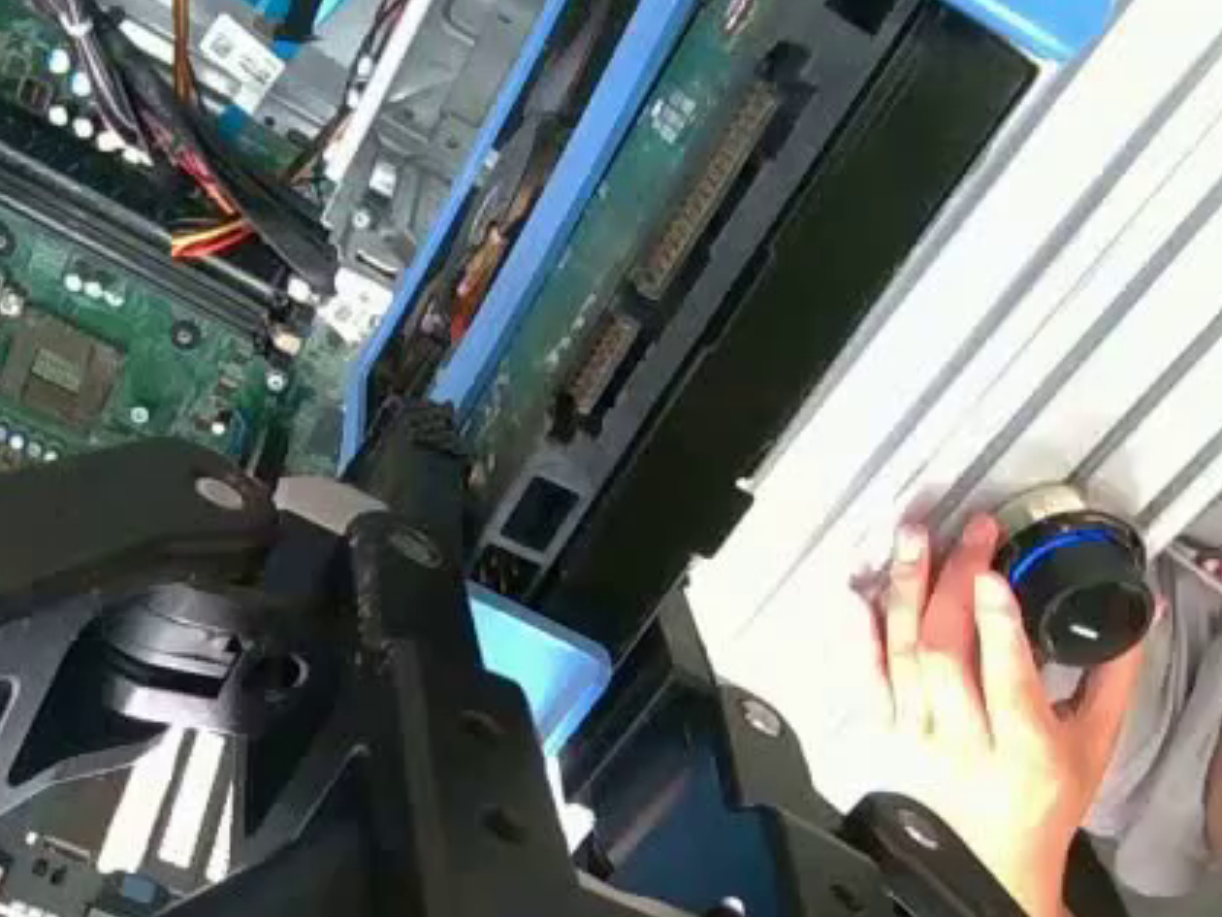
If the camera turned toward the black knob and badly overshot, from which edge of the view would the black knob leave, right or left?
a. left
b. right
a. left

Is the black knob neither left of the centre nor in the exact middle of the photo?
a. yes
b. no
a. yes

